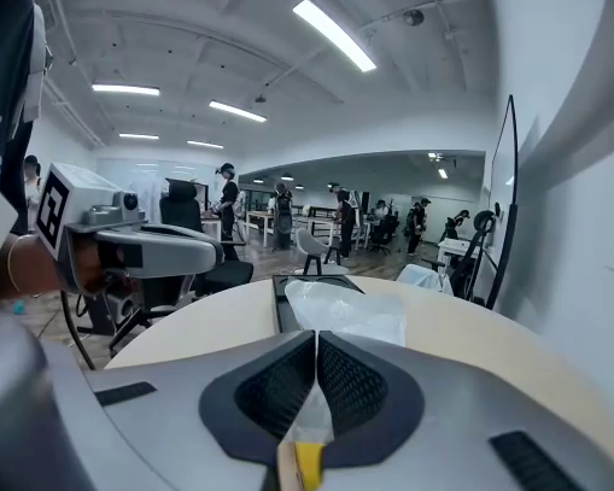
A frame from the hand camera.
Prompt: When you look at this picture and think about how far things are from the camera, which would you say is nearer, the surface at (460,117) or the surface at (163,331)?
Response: the surface at (163,331)

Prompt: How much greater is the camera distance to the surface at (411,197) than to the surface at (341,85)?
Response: 2.09 m

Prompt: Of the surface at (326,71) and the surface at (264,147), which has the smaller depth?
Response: the surface at (326,71)

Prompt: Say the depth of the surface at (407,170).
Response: 4.70 m

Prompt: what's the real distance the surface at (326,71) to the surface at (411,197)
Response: 4.00 m

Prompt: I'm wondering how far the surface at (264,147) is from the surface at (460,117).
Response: 5.14 m

